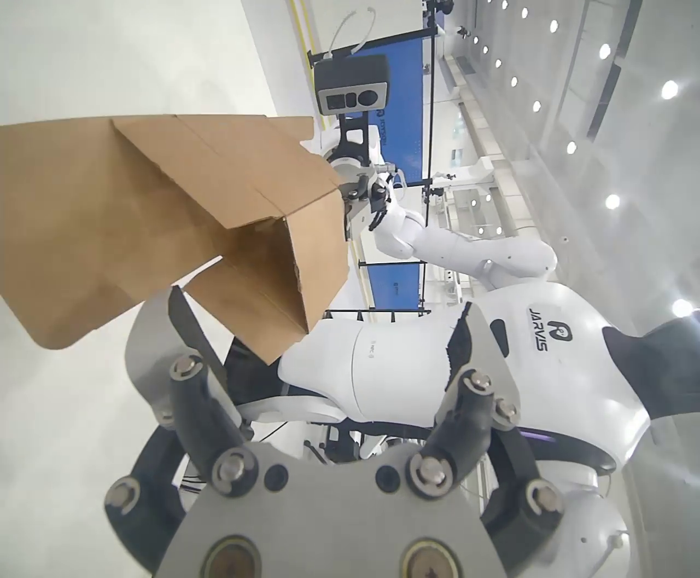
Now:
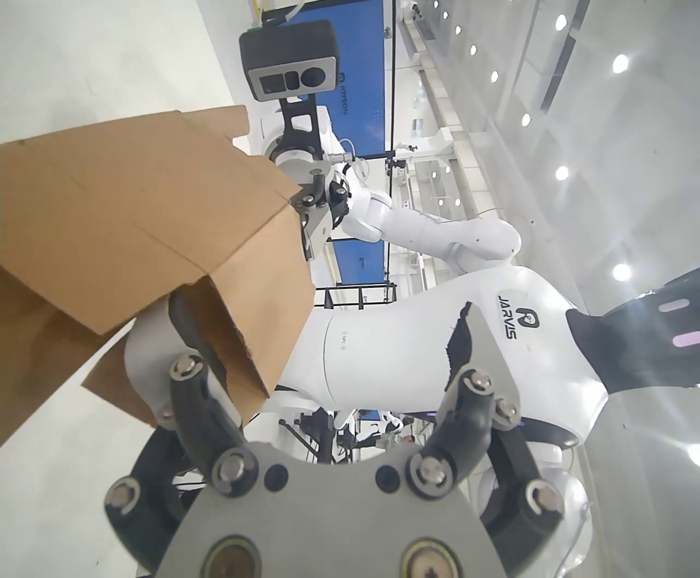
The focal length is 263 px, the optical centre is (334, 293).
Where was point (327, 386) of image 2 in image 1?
[354, 395]
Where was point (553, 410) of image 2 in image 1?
[587, 428]
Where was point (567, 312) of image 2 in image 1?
[604, 328]
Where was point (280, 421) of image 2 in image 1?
[305, 442]
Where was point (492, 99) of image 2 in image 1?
[535, 128]
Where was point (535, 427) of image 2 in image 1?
[567, 445]
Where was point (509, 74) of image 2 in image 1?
[553, 104]
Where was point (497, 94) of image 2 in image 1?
[540, 123]
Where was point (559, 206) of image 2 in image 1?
[610, 235]
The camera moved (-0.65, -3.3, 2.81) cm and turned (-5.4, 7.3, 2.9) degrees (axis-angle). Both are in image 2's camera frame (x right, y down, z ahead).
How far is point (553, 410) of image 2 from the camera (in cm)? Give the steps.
In image 1: (587, 428)
Lens distortion: too large to triangulate
Depth by eye: about 33.6 cm
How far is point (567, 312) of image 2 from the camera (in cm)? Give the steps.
In image 1: (604, 328)
Lens distortion: too large to triangulate
Depth by eye: about 39.9 cm
